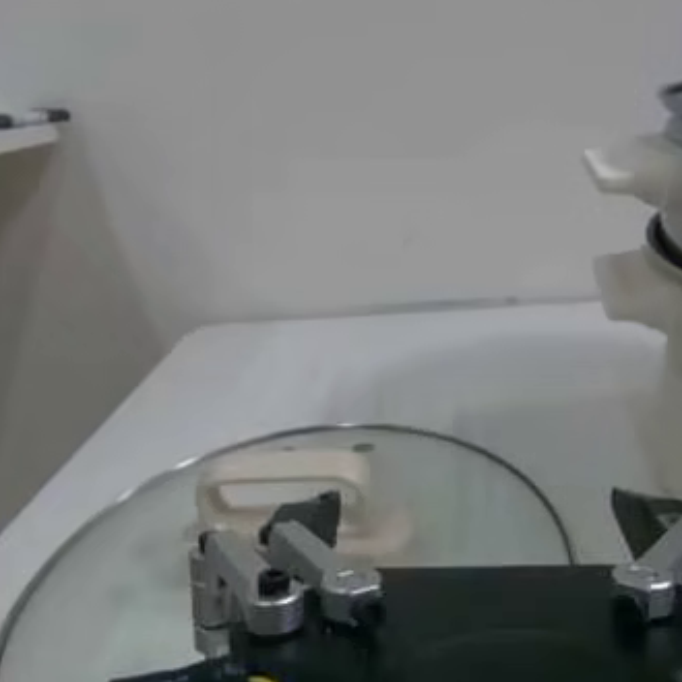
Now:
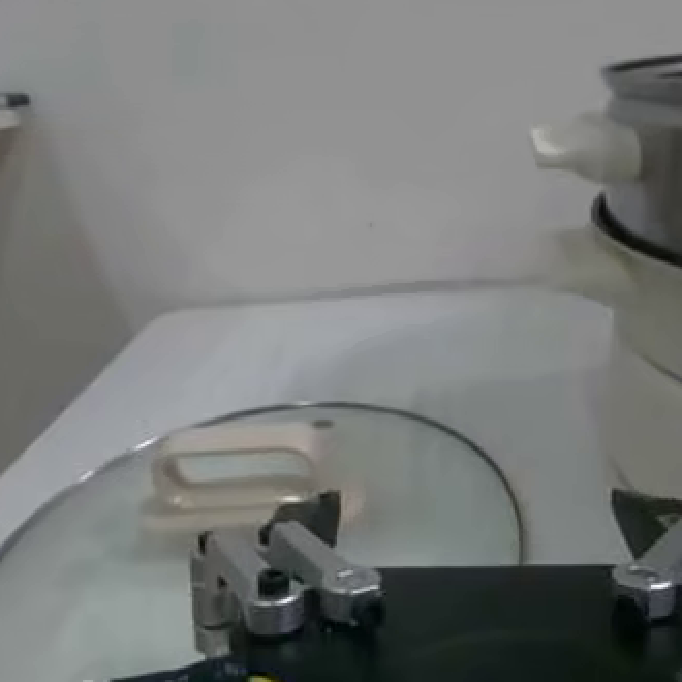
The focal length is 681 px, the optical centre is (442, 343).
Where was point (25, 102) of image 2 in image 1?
[65, 117]
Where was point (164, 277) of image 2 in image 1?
[197, 292]
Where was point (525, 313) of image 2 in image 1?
[563, 333]
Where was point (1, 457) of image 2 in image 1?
[30, 469]
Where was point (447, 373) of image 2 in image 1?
[486, 395]
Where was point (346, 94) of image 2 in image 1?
[384, 110]
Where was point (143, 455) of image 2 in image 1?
[184, 477]
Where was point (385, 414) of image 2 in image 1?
[425, 437]
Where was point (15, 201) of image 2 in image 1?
[52, 215]
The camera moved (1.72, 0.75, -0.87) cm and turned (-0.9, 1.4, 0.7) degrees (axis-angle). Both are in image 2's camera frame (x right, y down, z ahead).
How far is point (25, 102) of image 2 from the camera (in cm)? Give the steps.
Match in image 1: (65, 117)
Lens distortion: small
Without the rotation = (65, 117) rotated by (0.9, -1.4, -0.7) degrees = (38, 107)
Disparity in x = 38 - 25 = 13 px
Pixels from centre = 38 - 442 = -404 px
Depth = (focal length * move right - pixels from centre * move ahead) / disparity = (681 * 1.72 - (-404) * (-0.87)) / 13 = (1171.32 - 351.48) / 13 = 819.84 / 13 = 63.1 cm
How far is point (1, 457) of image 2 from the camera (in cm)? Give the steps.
Match in image 1: (30, 469)
Lens distortion: small
Without the rotation = (30, 469) rotated by (0.9, -1.4, -0.7) degrees = (10, 465)
Disparity in x = 10 - 1 = 9 px, too small to triangulate
Depth by eye ≈ 78.4 cm
